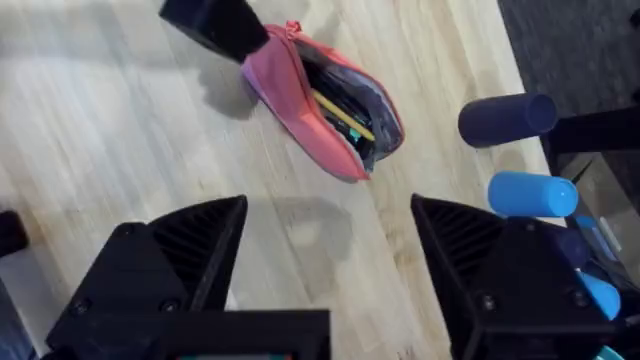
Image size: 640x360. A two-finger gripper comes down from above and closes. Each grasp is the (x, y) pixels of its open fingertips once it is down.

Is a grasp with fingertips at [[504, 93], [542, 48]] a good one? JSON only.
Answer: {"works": false, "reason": "misses"}

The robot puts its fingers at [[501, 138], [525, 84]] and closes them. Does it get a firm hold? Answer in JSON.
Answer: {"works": true}

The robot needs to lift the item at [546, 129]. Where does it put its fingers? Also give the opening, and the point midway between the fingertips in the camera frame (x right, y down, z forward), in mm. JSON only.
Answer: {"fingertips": [[513, 87], [523, 145]], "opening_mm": 78, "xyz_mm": [258, -77, 485]}

